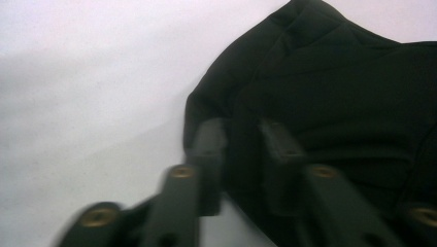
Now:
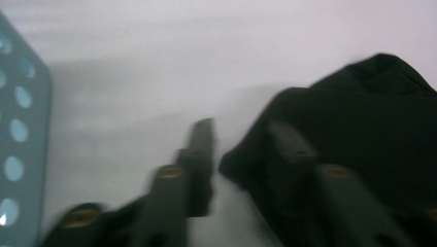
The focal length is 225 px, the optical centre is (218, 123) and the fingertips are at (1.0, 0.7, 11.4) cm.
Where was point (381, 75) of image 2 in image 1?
[299, 16]
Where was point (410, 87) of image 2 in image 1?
[330, 24]
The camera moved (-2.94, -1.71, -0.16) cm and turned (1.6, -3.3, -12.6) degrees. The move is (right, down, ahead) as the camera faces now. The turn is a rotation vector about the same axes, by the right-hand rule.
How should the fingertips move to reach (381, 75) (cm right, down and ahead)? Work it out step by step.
Match in image 1: (299, 16)
Lens distortion: small
With the camera's turn undone = (299, 16) rotated by (-1.6, 3.3, 12.6) degrees = (334, 43)
Disparity in x = 334 - 381 = -47 px
Pixels from centre = 334 - 218 = 116 px
Depth = (focal length × move right - pixels from centre × move ahead) / disparity = (225 × (-2.94) - 116 × (-0.16)) / (-47) = (-661.5 - (-18.56)) / (-47) = -642.94 / (-47) = 13.7 cm
Right of the camera ≈ 10.1 cm
Down from the camera ≈ -3.0 cm
Offset = (right, down, depth) - fingertips = (10.1, -3.0, 13.7) - (1.0, 0.7, 11.4) = (9.1, -3.7, 2.3) cm
If I closed now, would that point be between the fingertips? no
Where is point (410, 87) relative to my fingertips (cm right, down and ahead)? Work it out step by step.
Match in image 1: (330, 24)
Lens distortion: small
With the camera's turn undone = (330, 24) rotated by (-1.6, 3.3, 12.6) degrees = (364, 57)
Disparity in x = 364 - 410 = -46 px
Pixels from centre = 364 - 218 = 146 px
Depth = (focal length × move right - pixels from centre × move ahead) / disparity = (225 × (-2.94) - 146 × (-0.16)) / (-46) = (-661.5 - (-23.36)) / (-46) = -638.14 / (-46) = 13.9 cm
Right of the camera = (x - centre x) × depth / focal length = (410 - 218) × 13.9 / 225 = 11.9 cm
Down from the camera = (y - centre y) × depth / focal length = (87 - 123) × 13.9 / 225 = -2.2 cm
Offset = (right, down, depth) - fingertips = (11.9, -2.2, 13.9) - (1.0, 0.7, 11.4) = (10.9, -2.9, 2.5) cm
If I closed now, would that point be between the fingertips? no
